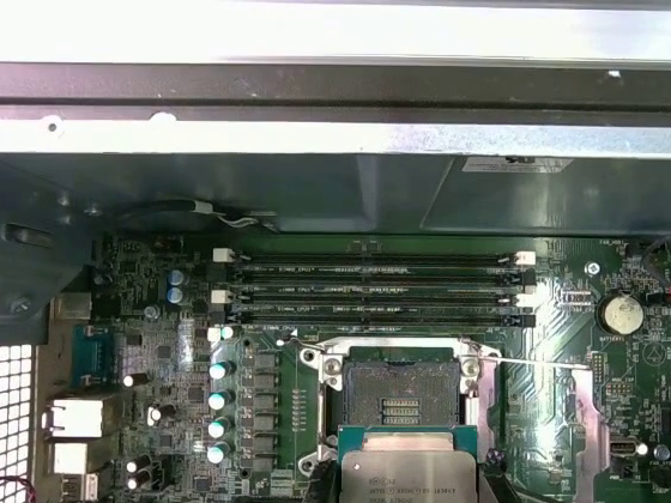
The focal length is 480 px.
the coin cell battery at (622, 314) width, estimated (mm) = 23
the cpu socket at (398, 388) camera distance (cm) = 24.1
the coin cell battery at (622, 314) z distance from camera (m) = 0.241
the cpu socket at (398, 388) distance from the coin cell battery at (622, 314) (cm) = 12.0
